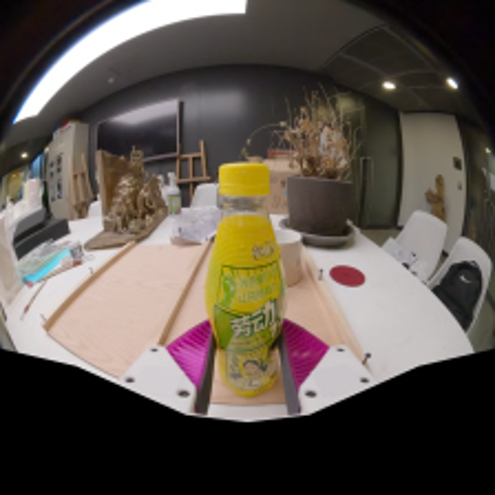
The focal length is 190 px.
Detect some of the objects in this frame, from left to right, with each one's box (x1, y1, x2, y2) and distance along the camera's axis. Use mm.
- wooden board: [44, 245, 362, 404]; 346 mm
- bronze sculpture: [84, 148, 168, 250]; 720 mm
- white chair: [88, 201, 102, 217]; 1534 mm
- wall-mounted television: [97, 99, 179, 161]; 2081 mm
- clear pump bottle: [166, 172, 181, 214]; 887 mm
- wooden easel: [177, 139, 210, 201]; 2361 mm
- white chair: [190, 183, 219, 208]; 1911 mm
- beige cup: [274, 230, 303, 287]; 348 mm
- gray plant pot: [287, 177, 354, 236]; 532 mm
- red round coaster: [329, 265, 365, 287]; 415 mm

